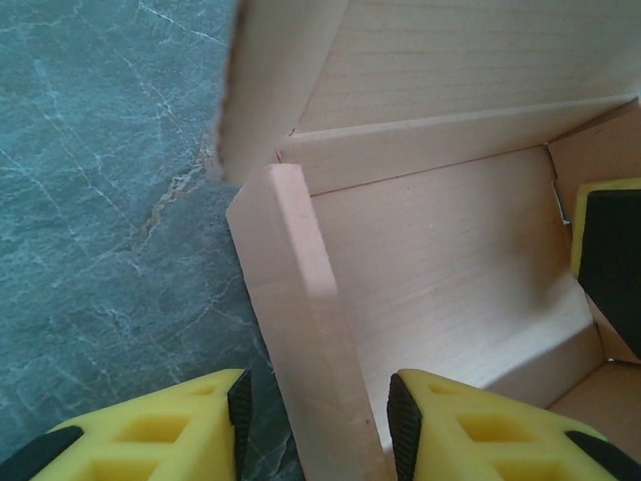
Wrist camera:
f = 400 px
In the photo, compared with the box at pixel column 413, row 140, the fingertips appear lower.
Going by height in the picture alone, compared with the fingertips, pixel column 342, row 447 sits lower.
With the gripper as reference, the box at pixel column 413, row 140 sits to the right.
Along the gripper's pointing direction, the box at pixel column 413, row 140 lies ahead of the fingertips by 1.2 inches.
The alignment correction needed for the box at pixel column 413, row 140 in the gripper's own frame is 0.9 inches right and 2.0 inches up.
